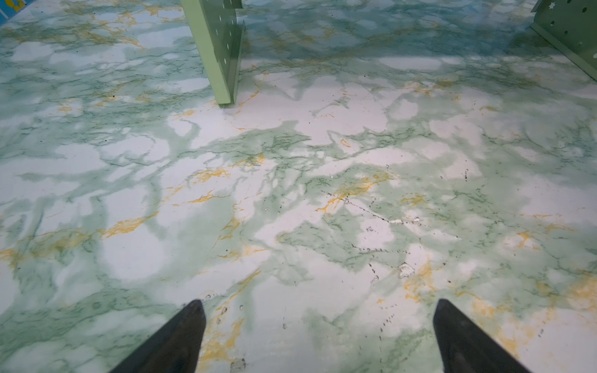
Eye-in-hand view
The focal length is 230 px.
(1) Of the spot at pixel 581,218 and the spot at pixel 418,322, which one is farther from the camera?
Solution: spot at pixel 581,218
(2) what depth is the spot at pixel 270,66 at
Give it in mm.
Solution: 296
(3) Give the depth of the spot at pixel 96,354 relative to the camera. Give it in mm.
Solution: 150
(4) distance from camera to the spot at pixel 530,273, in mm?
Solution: 162
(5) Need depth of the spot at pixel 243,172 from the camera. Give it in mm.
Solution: 214
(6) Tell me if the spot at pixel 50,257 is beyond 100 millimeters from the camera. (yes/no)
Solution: Yes.
